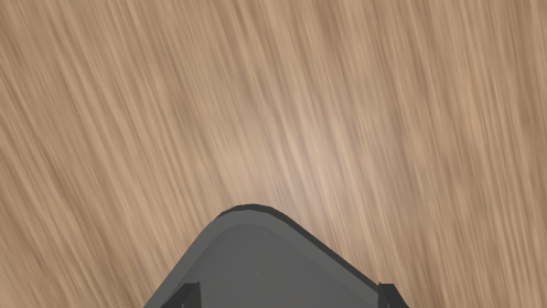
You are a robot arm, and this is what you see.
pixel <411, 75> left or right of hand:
right
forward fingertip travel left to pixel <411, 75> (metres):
0.086
